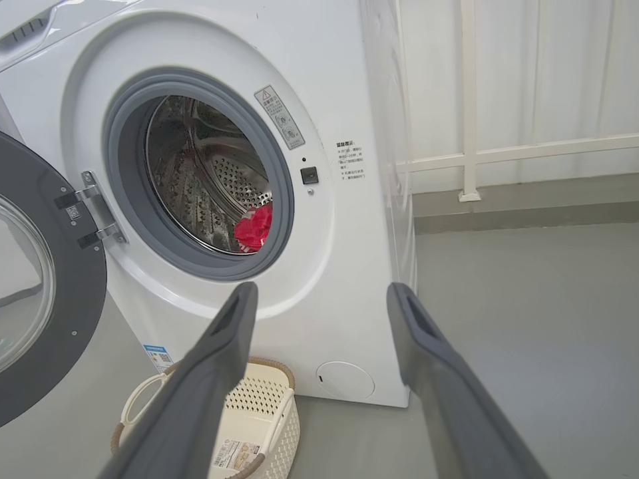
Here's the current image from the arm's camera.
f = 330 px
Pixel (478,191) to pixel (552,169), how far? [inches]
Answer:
9.7 in
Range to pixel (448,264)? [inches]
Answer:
37.6 in
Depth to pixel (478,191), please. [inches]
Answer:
46.3 in
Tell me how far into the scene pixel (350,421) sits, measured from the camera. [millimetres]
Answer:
582 mm
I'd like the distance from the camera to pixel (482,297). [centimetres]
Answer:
80.4 cm
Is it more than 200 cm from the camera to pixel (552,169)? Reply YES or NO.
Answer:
NO
